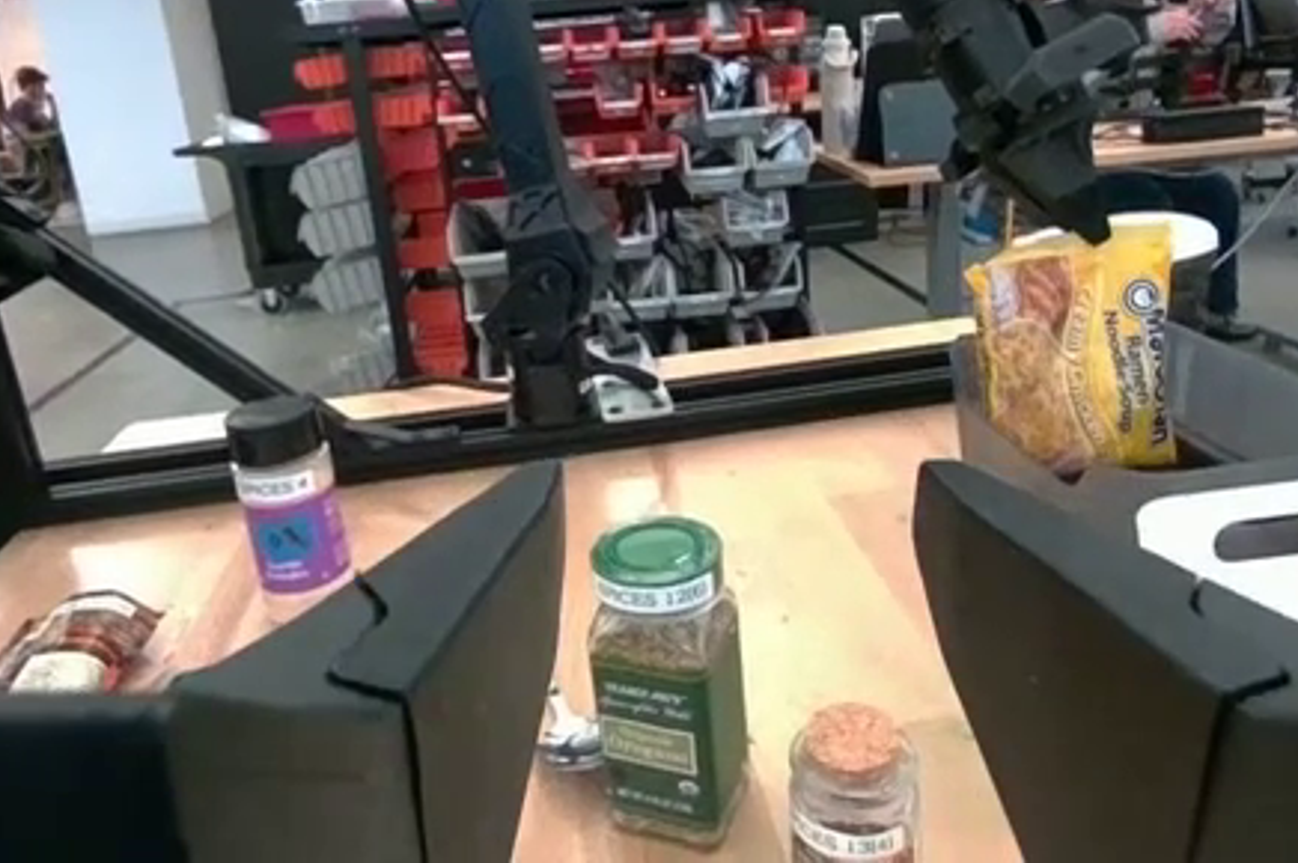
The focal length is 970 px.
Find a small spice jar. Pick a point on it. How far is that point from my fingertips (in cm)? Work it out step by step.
Where the fingertips would meet: at (739, 498), depth: about 10.9 cm
Small spice jar: at (855, 760), depth: about 29.1 cm
Ahead = object depth - fingertip depth = 29.1 - 10.9 = 18.2 cm
Right of the fingertips: about 5.3 cm
Down from the fingertips: about 11.1 cm
Distance = sqrt(ahead^2 + right^2 + down^2) = sqrt(18.2^2 + 5.3^2 + 11.1^2) = 22.0 cm
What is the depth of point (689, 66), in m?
2.237
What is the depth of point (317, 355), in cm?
326.8
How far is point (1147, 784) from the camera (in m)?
0.065
